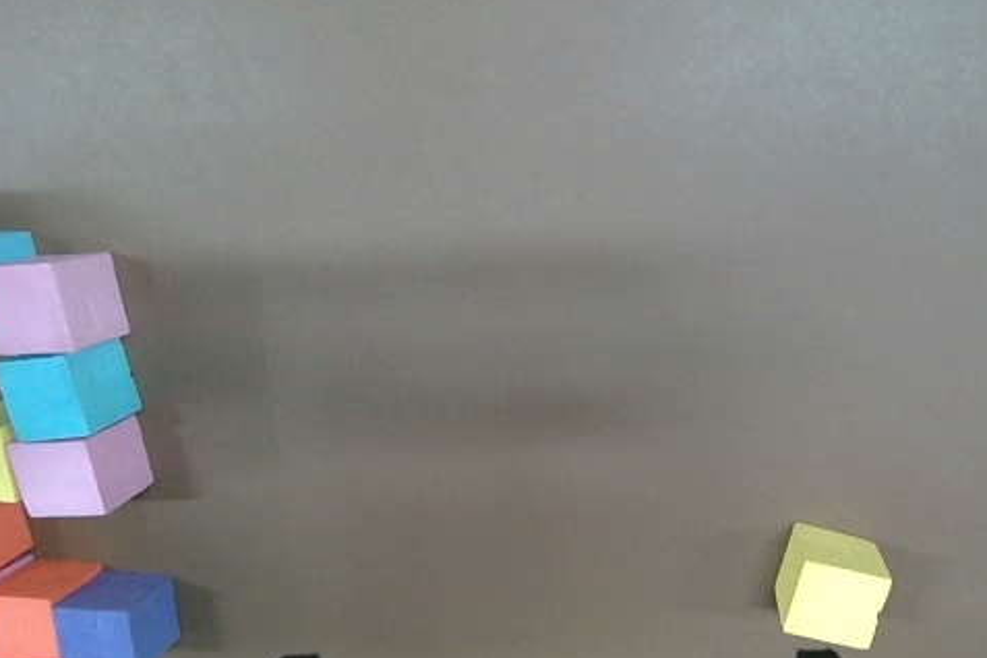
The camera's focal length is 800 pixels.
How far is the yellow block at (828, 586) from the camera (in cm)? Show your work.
Actual span ~ 7.7 cm
Edge pixels: (778, 573), (884, 602)
Apparent span = sqrt((884 - 778)**2 + (602 - 573)**2) = 110 px
Depth = focal length * actual span / apparent span = 800 * 7.7 / 110 = 56.0 cm
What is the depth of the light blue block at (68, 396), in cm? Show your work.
Actual span ~ 6.0 cm
Edge pixels: (61, 355), (76, 437)
Apparent span = sqrt((76 - 61)**2 + (437 - 355)**2) = 83 px
Depth = focal length * actual span / apparent span = 800 * 6.0 / 83 = 57.8 cm
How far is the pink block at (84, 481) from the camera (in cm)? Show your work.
Actual span ~ 6.0 cm
Edge pixels: (75, 440), (92, 517)
Apparent span = sqrt((92 - 75)**2 + (517 - 440)**2) = 79 px
Depth = focal length * actual span / apparent span = 800 * 6.0 / 79 = 60.8 cm
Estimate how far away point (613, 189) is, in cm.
54.6
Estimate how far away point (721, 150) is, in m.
0.531
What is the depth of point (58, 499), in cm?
58.8
